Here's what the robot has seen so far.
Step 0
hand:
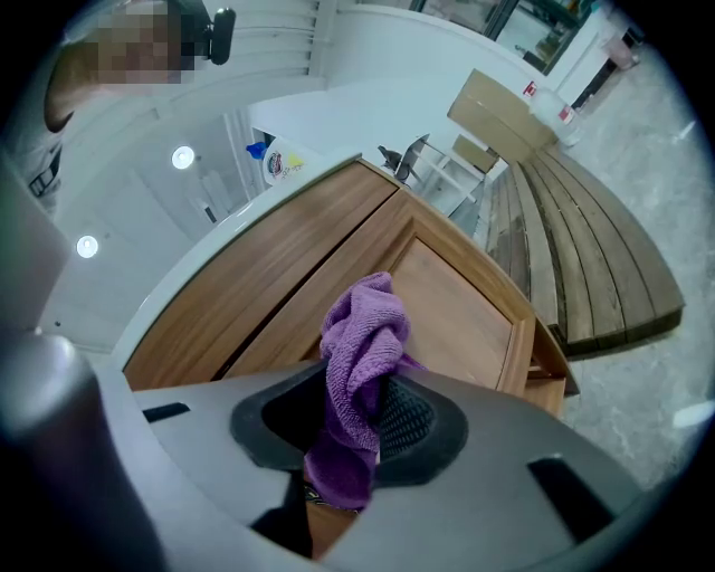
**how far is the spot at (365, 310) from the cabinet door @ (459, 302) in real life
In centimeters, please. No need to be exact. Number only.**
13

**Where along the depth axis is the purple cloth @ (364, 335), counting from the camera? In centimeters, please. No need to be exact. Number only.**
9

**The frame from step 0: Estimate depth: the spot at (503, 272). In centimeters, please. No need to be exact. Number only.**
19

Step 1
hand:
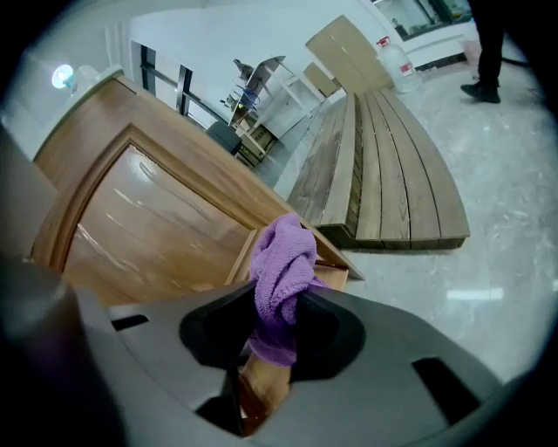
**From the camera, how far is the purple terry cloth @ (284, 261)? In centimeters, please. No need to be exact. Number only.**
9

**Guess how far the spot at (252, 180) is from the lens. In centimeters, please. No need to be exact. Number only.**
16

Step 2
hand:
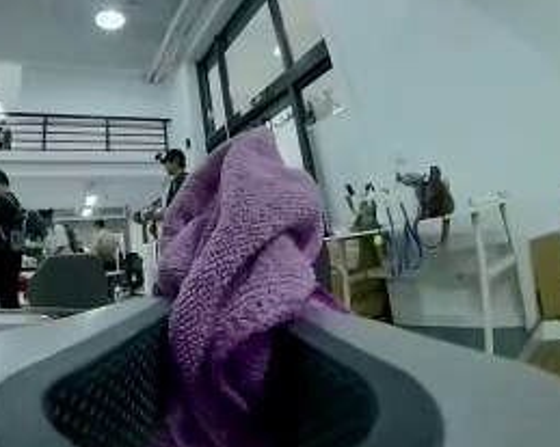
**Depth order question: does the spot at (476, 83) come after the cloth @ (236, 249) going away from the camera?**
yes

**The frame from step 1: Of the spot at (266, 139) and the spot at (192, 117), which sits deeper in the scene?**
spot at (192, 117)

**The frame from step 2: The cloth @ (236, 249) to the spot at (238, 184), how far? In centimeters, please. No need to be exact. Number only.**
2

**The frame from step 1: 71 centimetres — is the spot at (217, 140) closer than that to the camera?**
no

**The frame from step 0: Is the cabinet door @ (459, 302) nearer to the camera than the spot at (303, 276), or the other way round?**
spot at (303, 276)

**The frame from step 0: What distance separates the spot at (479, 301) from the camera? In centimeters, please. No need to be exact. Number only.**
17

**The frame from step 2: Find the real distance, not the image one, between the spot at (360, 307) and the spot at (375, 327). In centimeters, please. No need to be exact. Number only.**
250

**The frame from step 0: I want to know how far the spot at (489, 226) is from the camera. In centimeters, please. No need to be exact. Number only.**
90

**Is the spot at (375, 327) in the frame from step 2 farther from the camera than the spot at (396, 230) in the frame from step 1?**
no

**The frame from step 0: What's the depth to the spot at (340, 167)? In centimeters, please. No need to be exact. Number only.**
19

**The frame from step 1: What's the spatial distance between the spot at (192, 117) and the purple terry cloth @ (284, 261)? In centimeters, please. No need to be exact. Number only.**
460

